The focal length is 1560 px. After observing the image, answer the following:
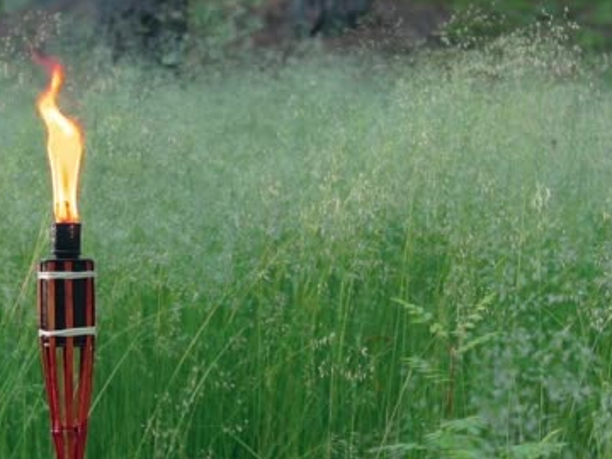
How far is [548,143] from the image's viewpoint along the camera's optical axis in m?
4.62

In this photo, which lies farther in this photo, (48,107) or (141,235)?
(141,235)

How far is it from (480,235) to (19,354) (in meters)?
1.09

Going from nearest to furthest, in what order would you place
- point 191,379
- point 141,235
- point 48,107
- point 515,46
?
1. point 48,107
2. point 191,379
3. point 141,235
4. point 515,46

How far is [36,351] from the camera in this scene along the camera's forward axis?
3.39 metres

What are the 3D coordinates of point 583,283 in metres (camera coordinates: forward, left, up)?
(3.59, -0.63, -0.12)

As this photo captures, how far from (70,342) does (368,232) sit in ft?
4.98

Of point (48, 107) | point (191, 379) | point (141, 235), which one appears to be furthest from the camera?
point (141, 235)

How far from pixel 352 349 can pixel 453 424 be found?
0.53m

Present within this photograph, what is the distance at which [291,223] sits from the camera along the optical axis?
3845 mm

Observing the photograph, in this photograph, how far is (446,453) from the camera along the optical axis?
3.19 metres

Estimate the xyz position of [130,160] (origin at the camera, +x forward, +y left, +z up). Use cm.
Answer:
(433, 49, 19)

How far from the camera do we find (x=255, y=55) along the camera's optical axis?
11.7m

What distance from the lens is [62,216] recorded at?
2.59 m

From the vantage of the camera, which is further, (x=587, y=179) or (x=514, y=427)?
(x=587, y=179)

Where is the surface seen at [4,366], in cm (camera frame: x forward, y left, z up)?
(339, 66, -30)

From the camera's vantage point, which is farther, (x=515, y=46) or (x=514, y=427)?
(x=515, y=46)

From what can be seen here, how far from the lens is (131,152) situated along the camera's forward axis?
14.6ft

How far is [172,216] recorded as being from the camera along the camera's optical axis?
3.85 m

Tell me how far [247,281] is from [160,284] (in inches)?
15.0

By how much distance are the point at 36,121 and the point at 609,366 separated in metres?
2.51

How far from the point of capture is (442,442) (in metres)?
3.09

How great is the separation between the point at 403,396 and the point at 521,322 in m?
0.40
